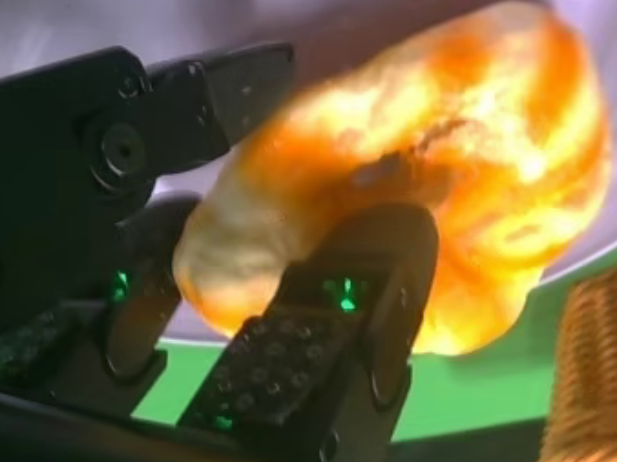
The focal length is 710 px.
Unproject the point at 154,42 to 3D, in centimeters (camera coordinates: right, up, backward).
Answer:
(-3.0, 3.7, -14.2)

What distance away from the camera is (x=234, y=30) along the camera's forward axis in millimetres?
143

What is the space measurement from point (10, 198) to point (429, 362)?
0.313m

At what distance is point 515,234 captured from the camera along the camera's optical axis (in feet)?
0.463

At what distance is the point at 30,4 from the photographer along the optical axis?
124 mm

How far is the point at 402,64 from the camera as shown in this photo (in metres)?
0.139

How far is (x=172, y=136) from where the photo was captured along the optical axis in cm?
12.3

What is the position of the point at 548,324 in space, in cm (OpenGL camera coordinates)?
(11.9, -4.6, -34.9)

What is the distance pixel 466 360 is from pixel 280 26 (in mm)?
283

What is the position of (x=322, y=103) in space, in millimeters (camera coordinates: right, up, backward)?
(3, 27, -155)

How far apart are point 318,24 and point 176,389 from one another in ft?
0.871

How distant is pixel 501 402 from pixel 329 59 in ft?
1.244

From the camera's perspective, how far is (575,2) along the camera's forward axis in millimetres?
147

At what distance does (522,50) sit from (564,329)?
7.86 inches

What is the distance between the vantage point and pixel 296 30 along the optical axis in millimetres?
145

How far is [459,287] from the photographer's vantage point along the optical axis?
14.5cm

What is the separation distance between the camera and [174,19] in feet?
0.453
